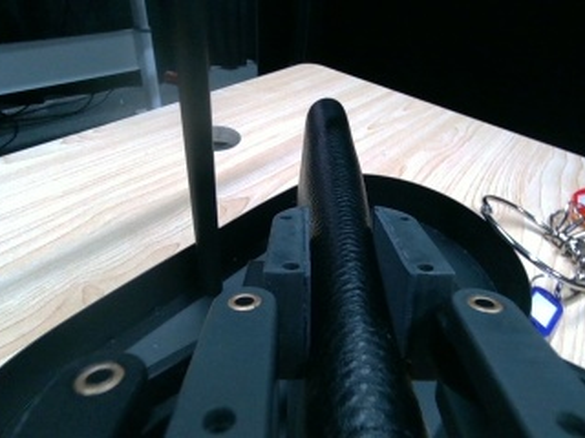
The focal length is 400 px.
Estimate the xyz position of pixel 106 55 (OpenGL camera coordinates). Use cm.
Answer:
(-69.3, 61.1, -149.2)

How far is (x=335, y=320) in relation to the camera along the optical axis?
3.20 inches

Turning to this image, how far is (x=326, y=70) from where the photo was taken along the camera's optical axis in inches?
21.29

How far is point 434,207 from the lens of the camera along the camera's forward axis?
0.892 ft

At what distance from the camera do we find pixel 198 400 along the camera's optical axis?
0.050m

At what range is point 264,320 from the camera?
6.6cm

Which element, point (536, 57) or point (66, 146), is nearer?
point (66, 146)

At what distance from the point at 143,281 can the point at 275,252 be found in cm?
12.8

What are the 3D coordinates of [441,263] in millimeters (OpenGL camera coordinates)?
(30, -9, -79)

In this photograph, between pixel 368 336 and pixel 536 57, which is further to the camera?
pixel 536 57

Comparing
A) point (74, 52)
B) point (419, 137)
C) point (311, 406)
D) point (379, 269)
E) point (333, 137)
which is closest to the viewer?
point (311, 406)

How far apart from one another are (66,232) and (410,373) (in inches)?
9.76

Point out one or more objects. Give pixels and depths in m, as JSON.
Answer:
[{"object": "flat black textured pouch", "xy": [339, 254], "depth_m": 0.097}]

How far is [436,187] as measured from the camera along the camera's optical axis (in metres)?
0.333

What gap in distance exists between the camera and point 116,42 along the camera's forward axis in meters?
1.488

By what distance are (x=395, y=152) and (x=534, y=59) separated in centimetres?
61.9

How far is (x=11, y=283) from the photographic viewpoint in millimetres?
223

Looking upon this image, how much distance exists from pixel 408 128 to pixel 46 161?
338 millimetres
